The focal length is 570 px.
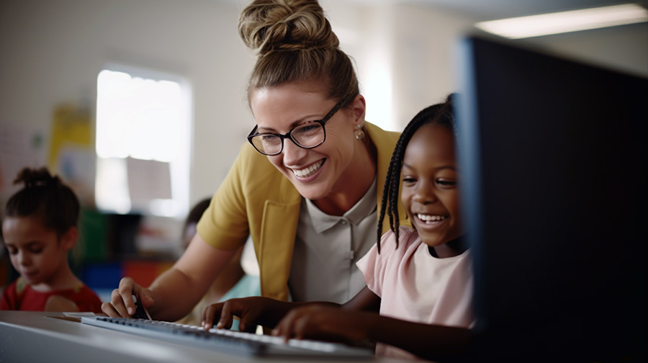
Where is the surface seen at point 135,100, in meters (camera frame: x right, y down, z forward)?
(-1.47, -0.63, 4.45)

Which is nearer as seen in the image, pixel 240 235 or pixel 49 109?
pixel 240 235

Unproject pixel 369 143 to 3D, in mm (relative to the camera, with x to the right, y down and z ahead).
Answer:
(110, -93, 1403)

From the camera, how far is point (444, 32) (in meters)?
5.80

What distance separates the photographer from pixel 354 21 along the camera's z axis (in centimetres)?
544

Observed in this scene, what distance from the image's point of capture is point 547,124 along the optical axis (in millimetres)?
557

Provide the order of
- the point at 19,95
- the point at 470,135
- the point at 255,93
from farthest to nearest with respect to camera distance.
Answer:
the point at 19,95 → the point at 255,93 → the point at 470,135

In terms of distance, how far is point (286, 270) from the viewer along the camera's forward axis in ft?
4.52

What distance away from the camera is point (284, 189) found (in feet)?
4.67

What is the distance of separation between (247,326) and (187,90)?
393 cm

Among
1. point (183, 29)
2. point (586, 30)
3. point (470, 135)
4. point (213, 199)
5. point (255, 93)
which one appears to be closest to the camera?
point (470, 135)

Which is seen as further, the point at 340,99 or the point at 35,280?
the point at 35,280

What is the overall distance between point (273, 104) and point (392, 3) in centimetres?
452

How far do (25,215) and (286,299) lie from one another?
2.68ft

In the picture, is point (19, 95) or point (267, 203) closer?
point (267, 203)

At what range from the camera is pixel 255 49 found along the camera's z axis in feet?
4.48

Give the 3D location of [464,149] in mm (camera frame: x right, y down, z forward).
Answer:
(126, -29, 517)

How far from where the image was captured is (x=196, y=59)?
4.69 m

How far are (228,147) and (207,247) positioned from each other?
3418mm

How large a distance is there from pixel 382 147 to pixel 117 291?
0.66m

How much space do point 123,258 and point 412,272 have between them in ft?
11.2

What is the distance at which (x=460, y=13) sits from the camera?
5832mm

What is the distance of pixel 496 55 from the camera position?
0.52 m
